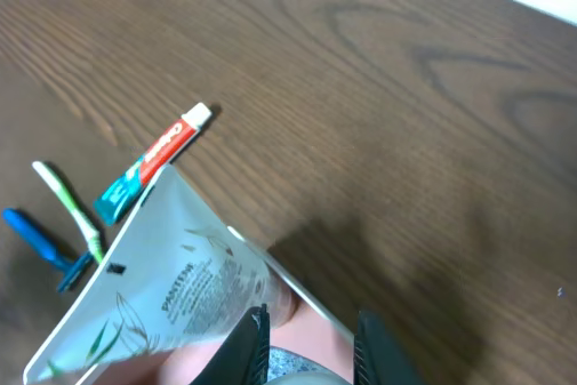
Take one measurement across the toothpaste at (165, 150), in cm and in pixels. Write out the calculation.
Actual size ≈ 14.7 cm
Edge pixels: (100, 216), (209, 108)
Size in pixels = √((209 − 100)² + (216 − 108)²) = 153 px
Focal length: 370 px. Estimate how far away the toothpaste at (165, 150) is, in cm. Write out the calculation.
Distance = focal length × actual size / size in pixels = 370 × 14.7 / 153 = 35.5 cm
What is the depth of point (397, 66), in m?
0.36
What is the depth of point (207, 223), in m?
0.15
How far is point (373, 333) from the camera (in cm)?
8.0
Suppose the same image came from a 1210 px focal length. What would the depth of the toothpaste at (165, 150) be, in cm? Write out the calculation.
Distance = focal length × actual size / size in pixels = 1210 × 14.7 / 153 = 116.3 cm
